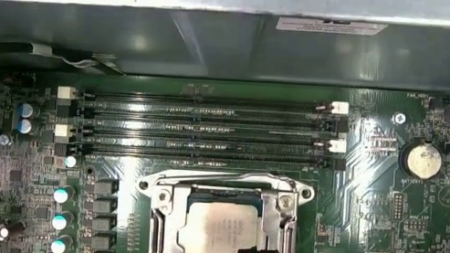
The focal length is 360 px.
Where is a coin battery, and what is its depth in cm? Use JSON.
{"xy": [421, 161], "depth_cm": 20.9}
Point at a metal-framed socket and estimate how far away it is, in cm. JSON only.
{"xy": [156, 218], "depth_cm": 20.8}
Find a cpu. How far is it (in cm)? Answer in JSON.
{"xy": [214, 237], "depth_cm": 20.5}
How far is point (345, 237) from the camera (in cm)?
21.4
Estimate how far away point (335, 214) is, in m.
0.214
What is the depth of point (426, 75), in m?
0.171
